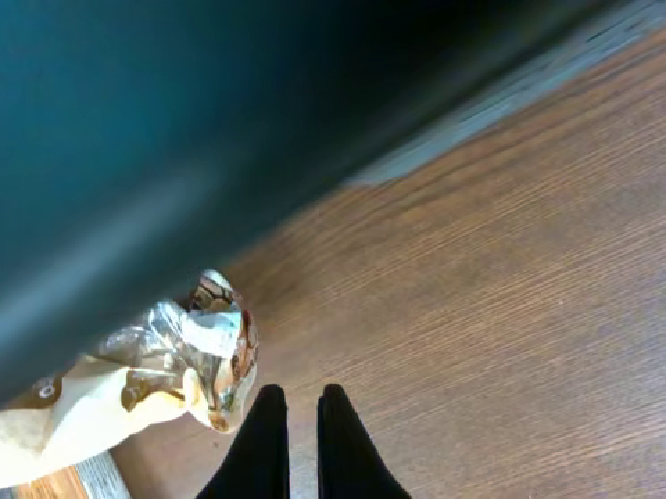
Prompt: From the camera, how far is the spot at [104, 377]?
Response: Around 28.1 cm

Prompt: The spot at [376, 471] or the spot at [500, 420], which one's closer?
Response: The spot at [376, 471]

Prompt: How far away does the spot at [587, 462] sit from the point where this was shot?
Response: Around 26.3 cm

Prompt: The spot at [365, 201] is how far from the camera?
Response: Around 29.3 cm

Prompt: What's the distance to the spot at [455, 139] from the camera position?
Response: Around 27.3 cm

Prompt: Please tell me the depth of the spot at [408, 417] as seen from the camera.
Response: Around 28.8 cm

